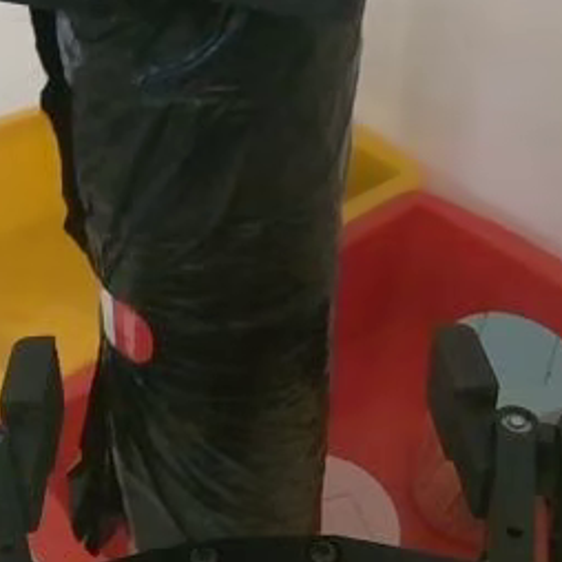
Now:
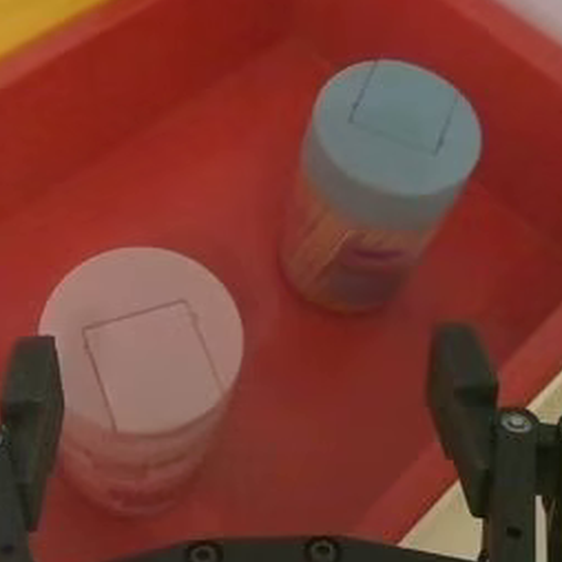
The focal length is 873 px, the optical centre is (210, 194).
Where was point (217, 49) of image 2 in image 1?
[343, 318]
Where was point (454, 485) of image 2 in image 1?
out of view
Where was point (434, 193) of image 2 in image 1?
[548, 414]
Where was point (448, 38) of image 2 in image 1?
[540, 302]
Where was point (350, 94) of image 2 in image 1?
hidden
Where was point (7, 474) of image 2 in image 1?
on the gripper
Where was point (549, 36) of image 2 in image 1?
out of view
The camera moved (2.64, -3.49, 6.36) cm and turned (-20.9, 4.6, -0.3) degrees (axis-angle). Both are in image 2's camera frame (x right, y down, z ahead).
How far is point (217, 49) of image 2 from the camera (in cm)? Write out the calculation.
In image 1: (343, 318)
Lens distortion: small
Without the rotation = (343, 318) rotated by (20.9, -4.6, 0.3) degrees = (273, -4)
Disparity in x = 273 − 217 = 56 px
Pixels from centre = 273 − 210 = 63 px
Depth = (focal length × move right − pixels from centre × move ahead) ÷ disparity = (873 × 2.64 − 63 × 6.36) ÷ 56 = (2304.72 − 400.68) ÷ 56 = 1904.04 ÷ 56 = 34.0 cm
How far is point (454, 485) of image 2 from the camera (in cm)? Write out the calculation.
In image 1: out of view, so can't triangulate
Estimated depth ≈ 20.6 cm
